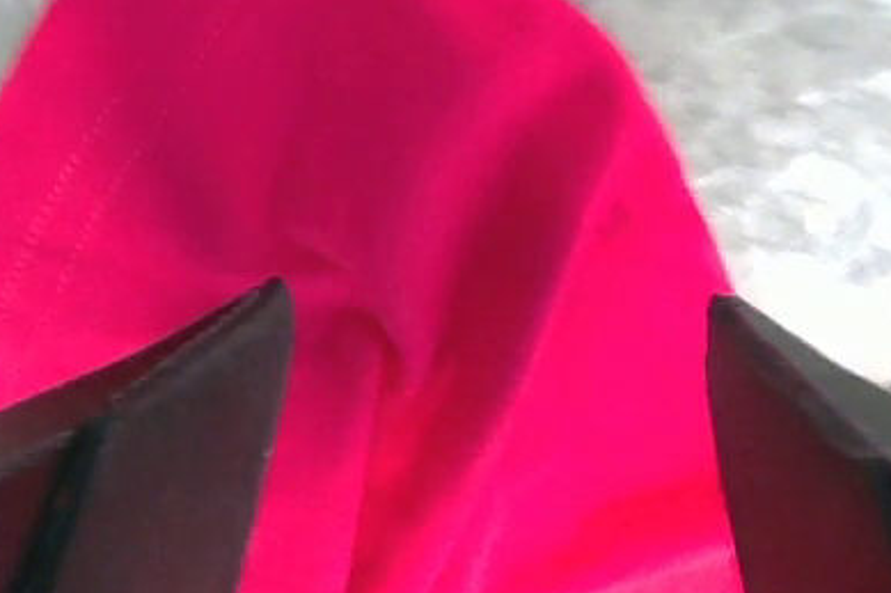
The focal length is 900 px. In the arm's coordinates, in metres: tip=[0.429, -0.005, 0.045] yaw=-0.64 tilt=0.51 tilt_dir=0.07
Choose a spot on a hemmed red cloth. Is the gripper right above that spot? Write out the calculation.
Hemmed red cloth: at (287, 72)
Where the gripper would land: (447, 229)
Error right in the picture ≈ -0.024 m
Error up in the picture ≈ 0.036 m
Picture right, in the arm's axes = (cos(yaw), sin(yaw)) = (cos(-0.64), sin(-0.64)) = (0.802, -0.597)
Picture up, in the arm's axes = (-sin(yaw), cos(yaw)) = (0.597, 0.802)
Move = error right * picture right + error up * picture up = -0.024 * (0.802, -0.597) + 0.036 * (0.597, 0.802) = (0.002, 0.043) m
Target = tip + move = (0.429, -0.005) + (0.002, 0.043) = (0.431, 0.038) m
Length of the move = sqrt(0.002^2 + 0.043^2) = 0.043 m
Lined up (within 0.02 m)? 0.043 >= 0.02, so no
